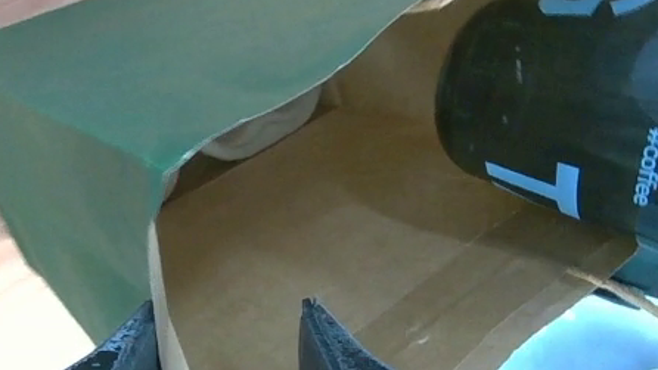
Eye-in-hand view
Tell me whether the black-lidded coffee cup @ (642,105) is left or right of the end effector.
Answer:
Right.
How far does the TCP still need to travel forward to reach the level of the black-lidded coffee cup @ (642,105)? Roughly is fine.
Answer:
6 centimetres.
